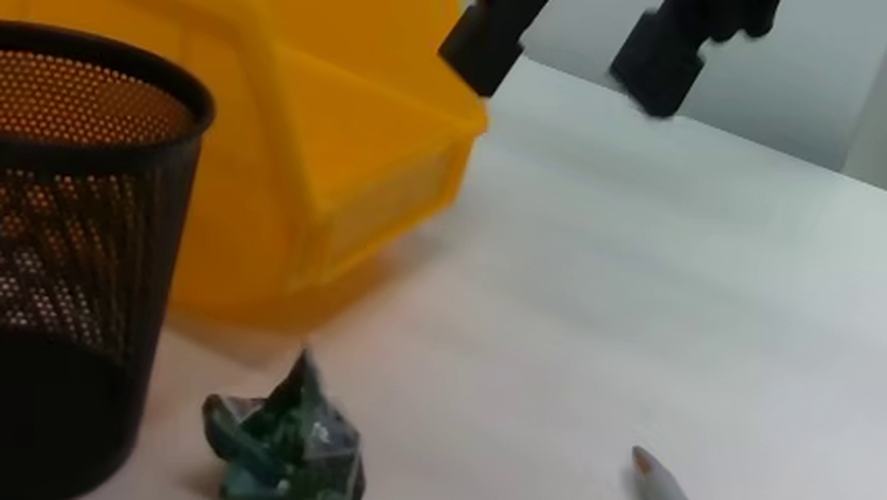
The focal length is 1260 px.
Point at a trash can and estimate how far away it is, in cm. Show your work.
Position in the image: (86, 125)
Edge pixels: (89, 36), (89, 490)
Size in pixels = 490 − 36 = 454 px
Actual size ≈ 12.4 cm
Depth = focal length × actual size ÷ size in pixels = 1260 × 12.4 ÷ 454 = 34.4 cm
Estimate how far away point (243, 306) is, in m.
0.424
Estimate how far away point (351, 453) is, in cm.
35.0
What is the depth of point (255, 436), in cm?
35.4
